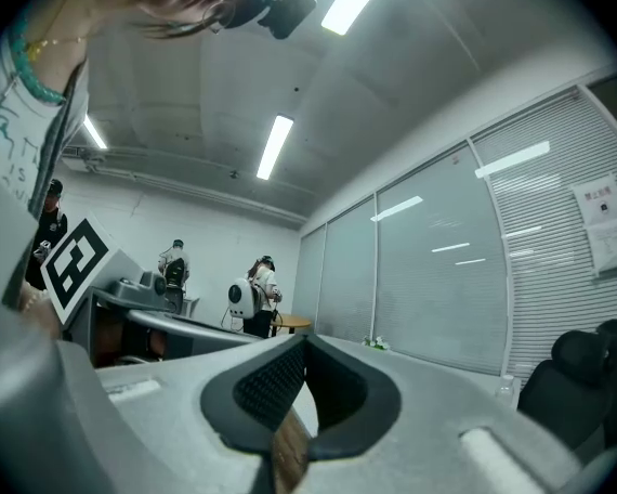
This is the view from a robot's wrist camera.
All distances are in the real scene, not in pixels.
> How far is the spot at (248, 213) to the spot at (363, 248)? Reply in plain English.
The actual distance between the spot at (248, 213) and the spot at (363, 248) is close to 282 cm.
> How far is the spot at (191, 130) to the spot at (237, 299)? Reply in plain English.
The actual distance between the spot at (191, 130) and the spot at (237, 299) is close to 355 cm.
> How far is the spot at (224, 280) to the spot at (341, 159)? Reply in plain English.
The actual distance between the spot at (224, 280) and the spot at (341, 159) is close to 335 cm.
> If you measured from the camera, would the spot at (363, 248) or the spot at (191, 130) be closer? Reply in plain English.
For the spot at (363, 248) versus the spot at (191, 130), closer to the camera is the spot at (363, 248).
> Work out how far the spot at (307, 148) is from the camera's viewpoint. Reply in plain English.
From the viewpoint of this photo, the spot at (307, 148) is 292 cm away.
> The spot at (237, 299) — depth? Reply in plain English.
From the viewpoint of this photo, the spot at (237, 299) is 141 cm away.
